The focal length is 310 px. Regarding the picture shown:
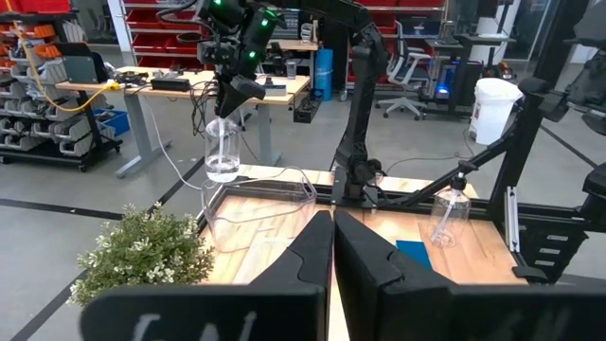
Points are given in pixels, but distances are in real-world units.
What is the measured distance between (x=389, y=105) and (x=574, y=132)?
2.105m

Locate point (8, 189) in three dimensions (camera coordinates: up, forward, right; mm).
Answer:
(-132, 2417, -2367)

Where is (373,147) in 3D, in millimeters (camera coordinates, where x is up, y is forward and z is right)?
(265, 3130, 695)

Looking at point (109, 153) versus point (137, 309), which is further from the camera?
point (109, 153)

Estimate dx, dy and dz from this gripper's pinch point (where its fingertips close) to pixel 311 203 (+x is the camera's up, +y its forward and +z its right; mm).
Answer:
(-62, 727, 5)

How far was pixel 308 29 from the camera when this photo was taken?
13.293 feet

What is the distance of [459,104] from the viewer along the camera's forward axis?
3756mm

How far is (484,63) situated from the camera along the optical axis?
360.5 centimetres

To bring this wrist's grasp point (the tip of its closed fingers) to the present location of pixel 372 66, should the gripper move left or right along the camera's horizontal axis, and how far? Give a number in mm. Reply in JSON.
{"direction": "right", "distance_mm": 135}

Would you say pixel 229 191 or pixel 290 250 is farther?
pixel 229 191

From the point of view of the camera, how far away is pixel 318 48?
157.31 inches

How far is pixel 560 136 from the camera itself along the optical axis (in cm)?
339.6

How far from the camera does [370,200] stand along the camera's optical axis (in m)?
0.812

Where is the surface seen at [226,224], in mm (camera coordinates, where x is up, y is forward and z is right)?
(-125, 757, -194)

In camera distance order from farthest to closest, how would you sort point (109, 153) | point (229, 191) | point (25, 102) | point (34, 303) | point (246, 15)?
1. point (109, 153)
2. point (25, 102)
3. point (34, 303)
4. point (229, 191)
5. point (246, 15)

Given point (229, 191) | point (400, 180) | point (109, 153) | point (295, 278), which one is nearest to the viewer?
point (295, 278)

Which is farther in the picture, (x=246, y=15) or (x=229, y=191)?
(x=229, y=191)

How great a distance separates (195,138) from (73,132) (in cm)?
107.9

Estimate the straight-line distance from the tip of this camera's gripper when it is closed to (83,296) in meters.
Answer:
0.459

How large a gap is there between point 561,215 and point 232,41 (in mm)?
897

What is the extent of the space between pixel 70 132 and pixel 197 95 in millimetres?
1326

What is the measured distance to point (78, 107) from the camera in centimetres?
245.1

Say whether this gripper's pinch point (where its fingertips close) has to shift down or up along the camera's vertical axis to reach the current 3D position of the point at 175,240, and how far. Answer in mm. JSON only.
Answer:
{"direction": "down", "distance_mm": 80}

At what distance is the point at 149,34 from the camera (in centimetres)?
464.8

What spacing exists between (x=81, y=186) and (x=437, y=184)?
277.9 centimetres

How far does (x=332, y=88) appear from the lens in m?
4.545

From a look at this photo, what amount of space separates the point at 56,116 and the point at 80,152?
353 millimetres
